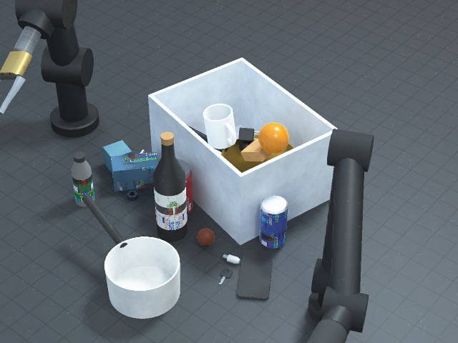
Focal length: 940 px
Say the depth of the pot at (139,271).
a: 2.2 m b: 1.1 m
a
how far away is the can at (273,221) from the camera in this shot
a: 3.3 m b: 1.5 m c: 2.2 m
c
distance camera the phone at (255,275)
a: 1.1 m b: 2.2 m
b
Could you work out the distance between the spot at pixel (167,331) and the spot at pixel (250,254)?
a: 0.2 m b: 0.3 m
b
Does the mug at (220,126) lie beyond 5 m of the camera?
a: Yes b: No
b
What is the depth value of the spot at pixel (225,91)?
a: 2.6 m b: 1.2 m c: 1.7 m d: 0.8 m
a
